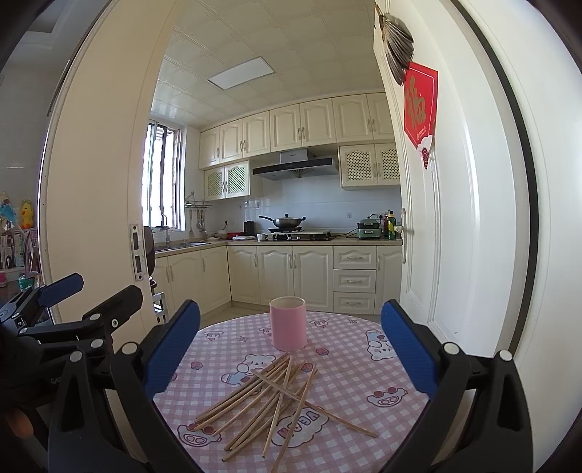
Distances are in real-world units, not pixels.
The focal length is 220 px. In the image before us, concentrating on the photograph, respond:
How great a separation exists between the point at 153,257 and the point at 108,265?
626 millimetres

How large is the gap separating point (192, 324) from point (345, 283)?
6.688ft

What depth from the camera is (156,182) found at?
227.1cm

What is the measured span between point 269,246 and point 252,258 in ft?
0.820

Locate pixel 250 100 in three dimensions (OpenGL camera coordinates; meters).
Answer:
(-0.440, 1.497, -2.126)

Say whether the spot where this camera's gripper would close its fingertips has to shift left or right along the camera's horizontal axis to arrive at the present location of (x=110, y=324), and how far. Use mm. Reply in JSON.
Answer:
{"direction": "left", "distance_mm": 104}

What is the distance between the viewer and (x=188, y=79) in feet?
4.999

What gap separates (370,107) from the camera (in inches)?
74.76

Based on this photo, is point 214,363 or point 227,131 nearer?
point 214,363

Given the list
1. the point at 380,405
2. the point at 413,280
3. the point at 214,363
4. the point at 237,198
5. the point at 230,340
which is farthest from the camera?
the point at 237,198

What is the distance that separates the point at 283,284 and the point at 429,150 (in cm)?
194.0

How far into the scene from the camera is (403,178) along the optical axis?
0.900 meters

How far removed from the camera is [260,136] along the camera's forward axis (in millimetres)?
2391

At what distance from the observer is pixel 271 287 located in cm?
232.8

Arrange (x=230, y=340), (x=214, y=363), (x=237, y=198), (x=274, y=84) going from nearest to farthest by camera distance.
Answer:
(x=214, y=363)
(x=230, y=340)
(x=274, y=84)
(x=237, y=198)

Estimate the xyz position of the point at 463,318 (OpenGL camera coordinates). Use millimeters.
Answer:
(392, -184, -371)

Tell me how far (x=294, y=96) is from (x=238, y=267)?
78.59 inches

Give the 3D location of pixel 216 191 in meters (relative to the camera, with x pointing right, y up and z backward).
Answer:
(-0.979, 0.598, -2.838)

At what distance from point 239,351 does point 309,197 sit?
231.3 centimetres

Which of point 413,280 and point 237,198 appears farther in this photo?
point 237,198

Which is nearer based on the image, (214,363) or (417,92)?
(214,363)

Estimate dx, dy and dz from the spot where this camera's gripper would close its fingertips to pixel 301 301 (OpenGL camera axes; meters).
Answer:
(0.024, -0.113, -0.377)

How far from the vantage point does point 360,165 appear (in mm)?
2113

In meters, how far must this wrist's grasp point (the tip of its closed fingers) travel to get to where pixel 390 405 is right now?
0.299

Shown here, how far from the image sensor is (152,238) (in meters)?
0.945

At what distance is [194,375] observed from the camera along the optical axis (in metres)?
0.349

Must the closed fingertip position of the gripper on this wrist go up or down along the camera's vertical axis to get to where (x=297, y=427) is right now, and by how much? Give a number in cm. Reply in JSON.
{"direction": "down", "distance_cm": 23.5}
